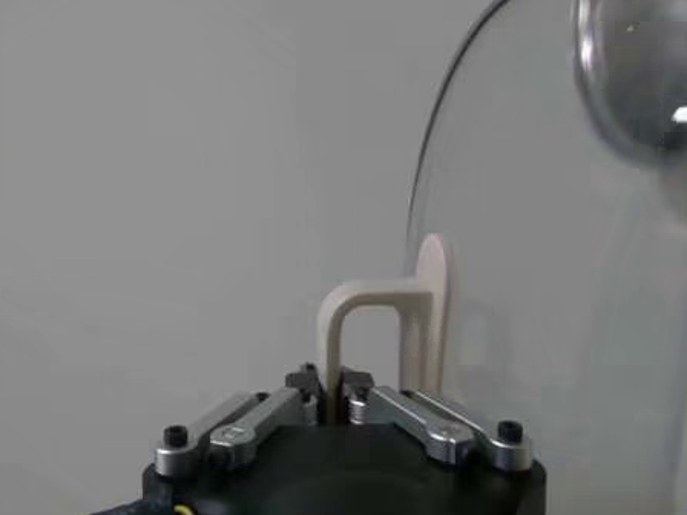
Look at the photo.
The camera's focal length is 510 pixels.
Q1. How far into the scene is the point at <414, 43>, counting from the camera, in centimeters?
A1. 54.6 cm.

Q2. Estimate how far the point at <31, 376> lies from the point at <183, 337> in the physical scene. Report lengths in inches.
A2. Looks like 9.8 in.

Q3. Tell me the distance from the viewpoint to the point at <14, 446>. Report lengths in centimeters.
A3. The camera is 70.5 cm from the point at <14, 446>.

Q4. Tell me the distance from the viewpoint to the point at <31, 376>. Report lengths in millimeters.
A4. It's about 680 mm away.

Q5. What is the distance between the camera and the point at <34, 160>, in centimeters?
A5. 62.0 cm or so.

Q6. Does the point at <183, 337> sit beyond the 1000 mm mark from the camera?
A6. No

